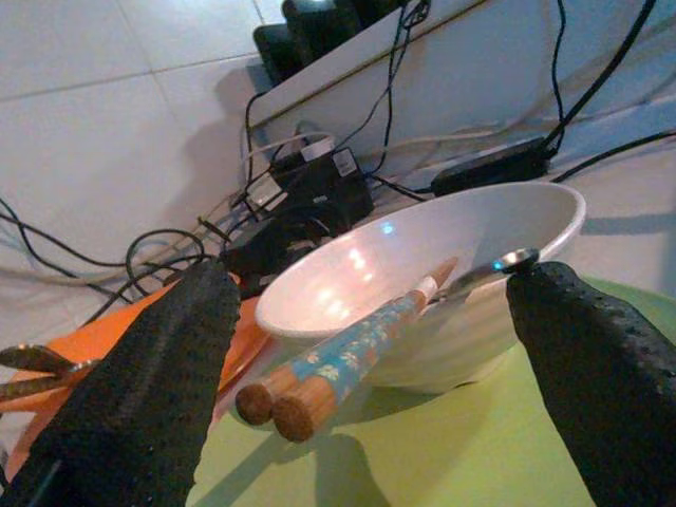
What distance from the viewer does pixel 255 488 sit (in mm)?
184

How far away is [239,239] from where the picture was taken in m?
0.460

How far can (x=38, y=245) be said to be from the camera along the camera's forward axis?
1.733 ft

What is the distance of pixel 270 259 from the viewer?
1.484 feet

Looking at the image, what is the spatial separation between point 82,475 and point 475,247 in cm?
22.0

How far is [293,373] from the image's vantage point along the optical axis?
6.6 centimetres

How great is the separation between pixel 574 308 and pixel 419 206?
20.6cm

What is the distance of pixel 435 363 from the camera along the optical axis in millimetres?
156

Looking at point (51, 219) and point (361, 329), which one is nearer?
point (361, 329)

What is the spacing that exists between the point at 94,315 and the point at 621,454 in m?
0.585

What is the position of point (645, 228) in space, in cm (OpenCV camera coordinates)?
(19.5, -1.6, 26.8)

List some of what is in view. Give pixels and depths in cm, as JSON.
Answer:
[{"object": "metal spoon", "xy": [498, 265], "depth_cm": 10.0}]

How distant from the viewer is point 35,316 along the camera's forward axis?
517 millimetres

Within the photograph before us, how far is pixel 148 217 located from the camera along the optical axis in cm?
63.1

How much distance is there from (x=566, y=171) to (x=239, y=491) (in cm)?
38.8

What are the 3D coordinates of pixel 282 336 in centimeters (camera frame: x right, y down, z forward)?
(-2.3, 3.4, 17.5)

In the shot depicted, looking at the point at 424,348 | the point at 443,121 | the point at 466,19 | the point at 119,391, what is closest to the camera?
the point at 119,391

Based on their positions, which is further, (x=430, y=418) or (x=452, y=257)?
(x=452, y=257)
